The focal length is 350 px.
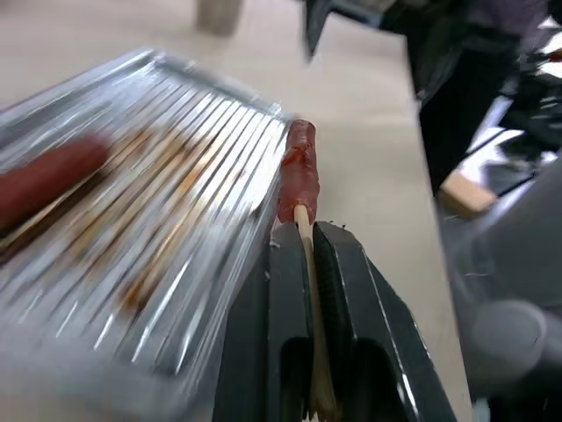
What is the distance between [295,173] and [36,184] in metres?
0.10

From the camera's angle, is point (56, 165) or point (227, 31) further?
point (227, 31)

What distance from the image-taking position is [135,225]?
0.15m

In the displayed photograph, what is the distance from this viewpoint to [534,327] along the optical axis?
1.038ft

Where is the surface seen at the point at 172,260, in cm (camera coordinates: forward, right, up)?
(14.4, -4.4, -2.0)

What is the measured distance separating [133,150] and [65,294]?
3.56 inches

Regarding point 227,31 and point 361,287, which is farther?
point 227,31

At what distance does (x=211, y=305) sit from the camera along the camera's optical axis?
0.13m

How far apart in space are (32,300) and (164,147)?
4.20 inches

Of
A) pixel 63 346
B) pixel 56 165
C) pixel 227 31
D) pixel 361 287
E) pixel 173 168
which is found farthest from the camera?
pixel 227 31

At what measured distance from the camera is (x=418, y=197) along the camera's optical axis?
0.789 ft

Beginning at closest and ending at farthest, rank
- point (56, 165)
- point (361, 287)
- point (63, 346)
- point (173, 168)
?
point (361, 287), point (63, 346), point (56, 165), point (173, 168)

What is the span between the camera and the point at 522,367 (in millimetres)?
307

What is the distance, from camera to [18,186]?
0.435 ft

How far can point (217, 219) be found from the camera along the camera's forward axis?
0.17 m

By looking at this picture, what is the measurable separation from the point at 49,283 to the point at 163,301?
0.130 ft

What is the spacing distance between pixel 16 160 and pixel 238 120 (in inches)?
5.15

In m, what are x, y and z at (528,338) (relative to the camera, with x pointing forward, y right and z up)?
(0.315, 0.235, -0.118)

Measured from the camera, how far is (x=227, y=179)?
192 mm

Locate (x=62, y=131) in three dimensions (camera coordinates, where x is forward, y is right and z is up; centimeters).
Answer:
(17.8, -11.3, 4.3)

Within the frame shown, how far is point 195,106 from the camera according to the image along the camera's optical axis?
0.771ft

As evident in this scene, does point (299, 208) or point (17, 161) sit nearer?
point (299, 208)
